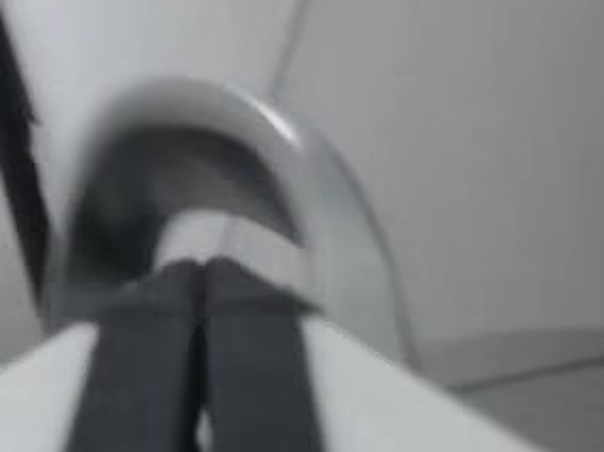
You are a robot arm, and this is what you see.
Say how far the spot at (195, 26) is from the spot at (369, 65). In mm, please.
about 120 millimetres
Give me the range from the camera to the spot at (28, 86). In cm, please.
about 78.2 centimetres
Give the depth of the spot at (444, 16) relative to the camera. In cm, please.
about 47.8 centimetres
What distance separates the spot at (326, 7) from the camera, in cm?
about 53.4 centimetres
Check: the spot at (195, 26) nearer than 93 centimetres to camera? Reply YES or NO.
YES
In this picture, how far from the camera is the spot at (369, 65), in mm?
about 524 millimetres
